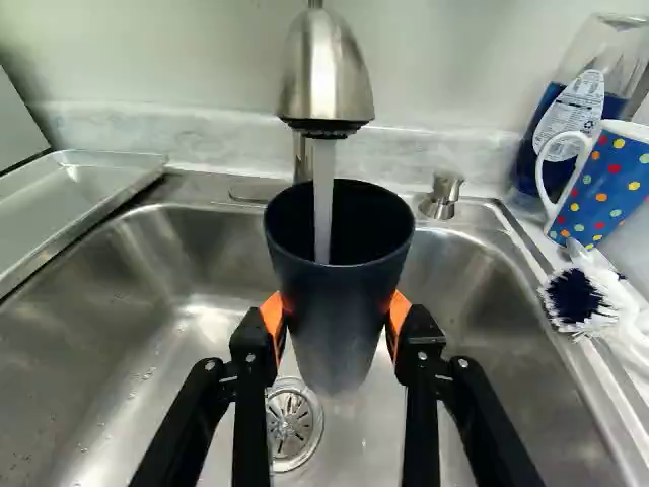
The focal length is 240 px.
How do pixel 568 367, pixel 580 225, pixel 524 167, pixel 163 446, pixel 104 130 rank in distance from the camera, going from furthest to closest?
pixel 104 130
pixel 524 167
pixel 580 225
pixel 568 367
pixel 163 446

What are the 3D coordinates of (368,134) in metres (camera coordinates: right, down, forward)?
(0.058, -0.194, 0.393)

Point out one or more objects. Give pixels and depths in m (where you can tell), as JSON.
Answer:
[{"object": "cup", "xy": [340, 336]}, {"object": "dotted blue mug", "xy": [607, 183], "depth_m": 0.266}, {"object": "tray", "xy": [71, 194], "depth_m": 0.380}, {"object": "white brush", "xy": [580, 294], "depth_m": 0.221}, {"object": "faucet", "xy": [327, 76], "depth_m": 0.113}, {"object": "soap bottle", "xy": [583, 101], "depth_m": 0.285}]

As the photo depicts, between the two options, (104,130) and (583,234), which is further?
(104,130)

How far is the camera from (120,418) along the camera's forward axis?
0.324 meters

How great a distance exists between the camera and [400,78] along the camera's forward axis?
1.173 ft

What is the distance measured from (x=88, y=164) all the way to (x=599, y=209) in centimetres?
78.5

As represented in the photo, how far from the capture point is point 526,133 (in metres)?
0.360

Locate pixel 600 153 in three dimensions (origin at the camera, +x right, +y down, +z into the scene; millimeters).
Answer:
(306, -115, 266)

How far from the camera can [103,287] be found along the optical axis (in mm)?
320

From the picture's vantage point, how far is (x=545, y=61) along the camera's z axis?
0.326 metres

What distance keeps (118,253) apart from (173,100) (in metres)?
0.268

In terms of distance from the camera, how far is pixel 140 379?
14.17 inches

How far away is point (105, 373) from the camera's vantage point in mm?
330

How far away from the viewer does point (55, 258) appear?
10.56 inches

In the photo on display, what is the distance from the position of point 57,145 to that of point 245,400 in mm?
647

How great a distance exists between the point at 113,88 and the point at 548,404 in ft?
2.401

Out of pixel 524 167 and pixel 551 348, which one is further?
pixel 524 167
